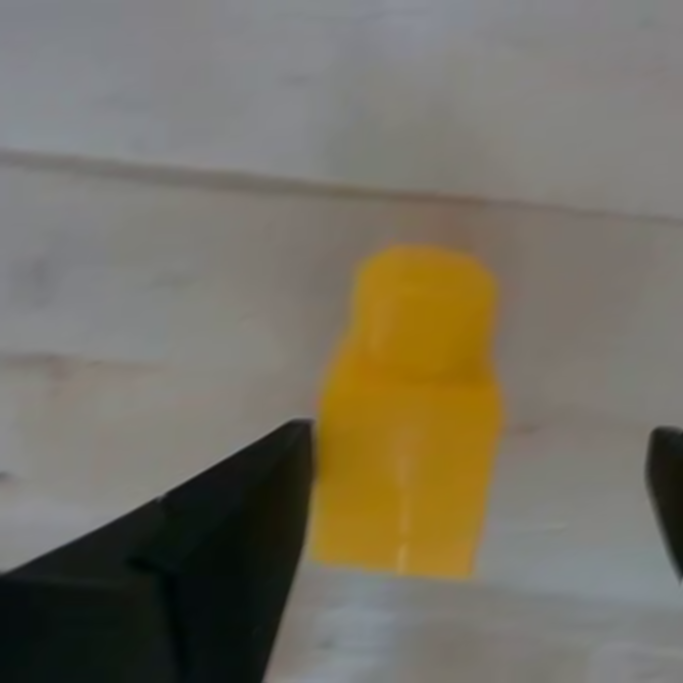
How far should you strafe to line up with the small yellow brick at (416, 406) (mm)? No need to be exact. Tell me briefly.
Probably 12 mm left.

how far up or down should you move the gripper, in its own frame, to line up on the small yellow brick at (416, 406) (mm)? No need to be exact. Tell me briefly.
Around 7 mm up, I think.

